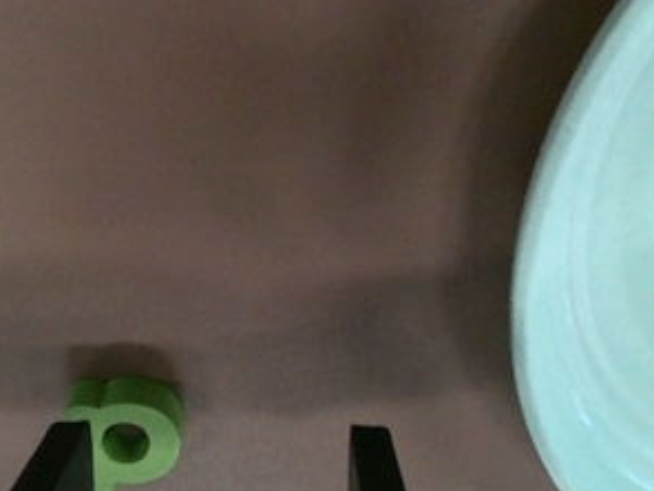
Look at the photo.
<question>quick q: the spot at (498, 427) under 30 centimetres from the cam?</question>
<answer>Yes.</answer>
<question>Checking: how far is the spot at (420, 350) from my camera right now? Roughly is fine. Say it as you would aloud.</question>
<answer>Nineteen centimetres.</answer>
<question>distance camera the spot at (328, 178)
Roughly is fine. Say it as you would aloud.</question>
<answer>Seventeen centimetres.</answer>
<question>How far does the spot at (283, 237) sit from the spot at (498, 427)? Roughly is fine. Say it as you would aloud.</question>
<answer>Seven centimetres.</answer>
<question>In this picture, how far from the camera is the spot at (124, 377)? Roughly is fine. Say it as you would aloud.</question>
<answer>Nineteen centimetres.</answer>
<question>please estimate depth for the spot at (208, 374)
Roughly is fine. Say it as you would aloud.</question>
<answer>Nineteen centimetres.</answer>
